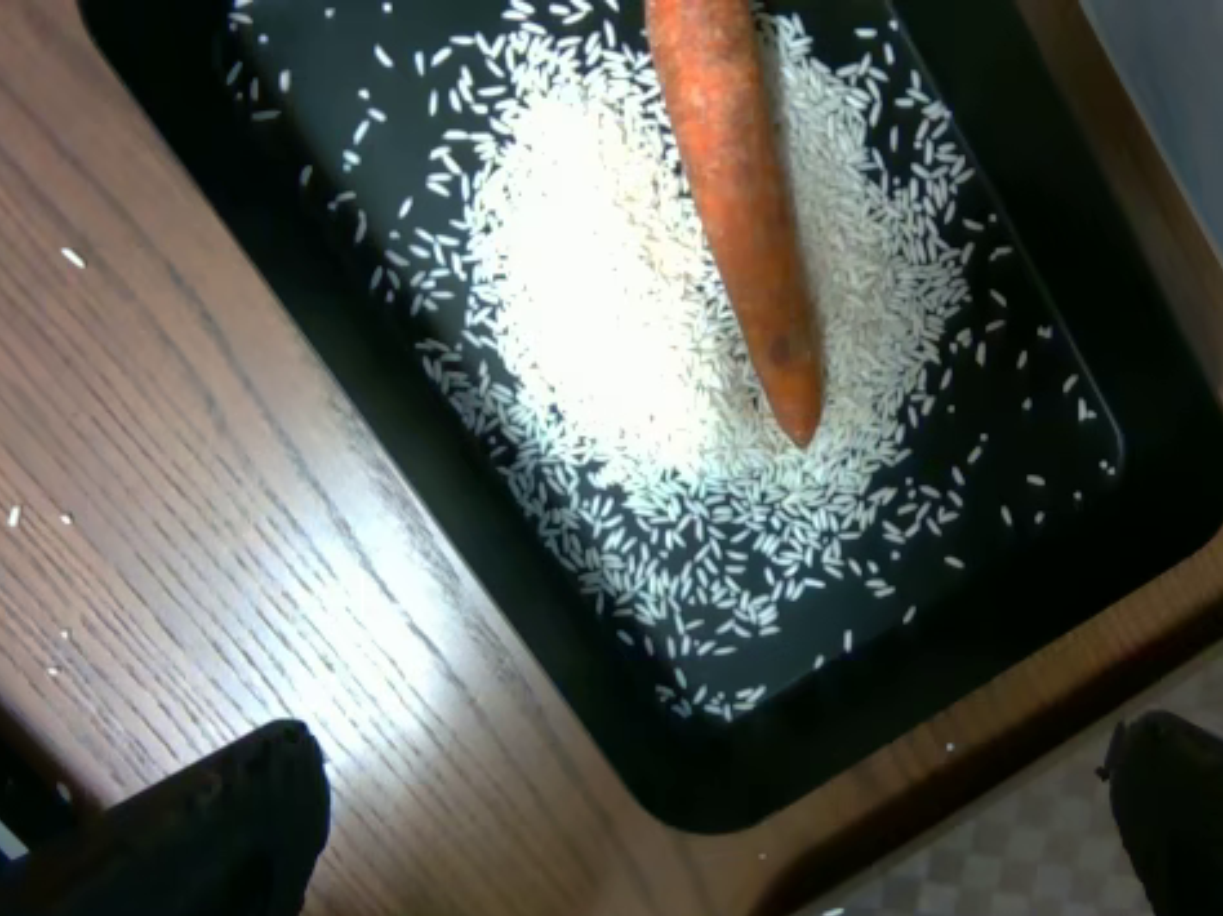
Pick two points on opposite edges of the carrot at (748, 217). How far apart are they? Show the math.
Real span ≈ 2.4 cm
Opposite edges: (706, 227), (792, 208)
Span in pixels = √((792 − 706)² + (227 − 208)²) = 88 px
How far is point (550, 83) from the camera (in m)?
0.23
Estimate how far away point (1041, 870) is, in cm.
27.9
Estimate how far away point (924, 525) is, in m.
0.26
